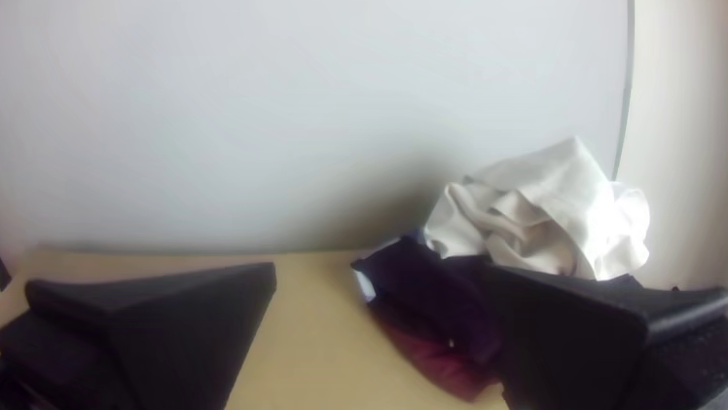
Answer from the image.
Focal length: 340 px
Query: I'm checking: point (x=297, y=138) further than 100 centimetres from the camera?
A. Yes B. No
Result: B
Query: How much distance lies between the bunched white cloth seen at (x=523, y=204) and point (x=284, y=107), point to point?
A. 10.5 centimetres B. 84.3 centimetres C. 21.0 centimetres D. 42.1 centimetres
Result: D
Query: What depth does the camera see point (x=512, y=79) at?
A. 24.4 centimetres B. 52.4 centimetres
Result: B
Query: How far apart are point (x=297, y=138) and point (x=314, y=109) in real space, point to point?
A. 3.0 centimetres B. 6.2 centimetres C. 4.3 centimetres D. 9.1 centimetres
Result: B
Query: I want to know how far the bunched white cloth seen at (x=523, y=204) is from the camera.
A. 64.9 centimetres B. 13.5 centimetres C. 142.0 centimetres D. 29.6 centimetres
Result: D
